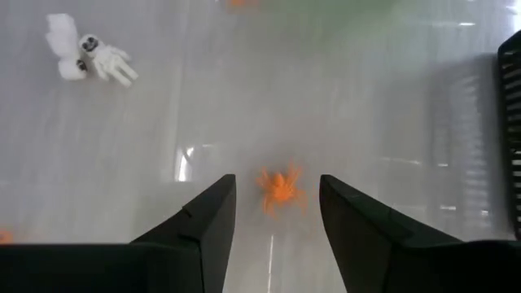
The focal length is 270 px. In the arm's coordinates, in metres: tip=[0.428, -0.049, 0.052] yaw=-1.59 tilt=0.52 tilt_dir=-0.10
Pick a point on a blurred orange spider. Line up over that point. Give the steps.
Blurred orange spider: at (279, 189)
Where the gripper would land: (272, 189)
Offset right in the image ≈ 0.005 m
Offset up in the image ≈ 0.001 m
Image right, in the arm's axes = (cos(yaw), sin(yaw)) = (cos(-1.59), sin(-1.59)) = (-0.019, -1.000)
Image up, in the arm's axes = (-sin(yaw), cos(yaw)) = (1.000, -0.019)
Move = offset right × image right + offset up × image up = 0.005 × (-0.019, -1.000) + 0.001 × (1.000, -0.019) = (0.001, -0.005) m
New position = tip + move = (0.428, -0.049) + (0.001, -0.005) = (0.429, -0.054) m
Distance to move = √(0.001² + (-0.005)²) = 0.005 m
Already lined up (within 0.02 m)? 0.005 < 0.02, so yes
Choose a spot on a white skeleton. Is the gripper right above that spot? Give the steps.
White skeleton: at (104, 60)
Where the gripper would land: (272, 189)
Offset right in the image ≈ -0.095 m
Offset up in the image ≈ 0.071 m
Image right, in the arm's axes = (cos(yaw), sin(yaw)) = (cos(-1.59), sin(-1.59)) = (-0.019, -1.000)
Image up, in the arm's axes = (-sin(yaw), cos(yaw)) = (1.000, -0.019)
Move = offset right × image right + offset up × image up = -0.095 × (-0.019, -1.000) + 0.071 × (1.000, -0.019) = (0.073, 0.094) m
New position = tip + move = (0.428, -0.049) + (0.073, 0.094) = (0.501, 0.045) m
Distance to move = √(0.073² + 0.094²) = 0.119 m
Lined up (within 0.02 m)? 0.119 ≥ 0.02, so no
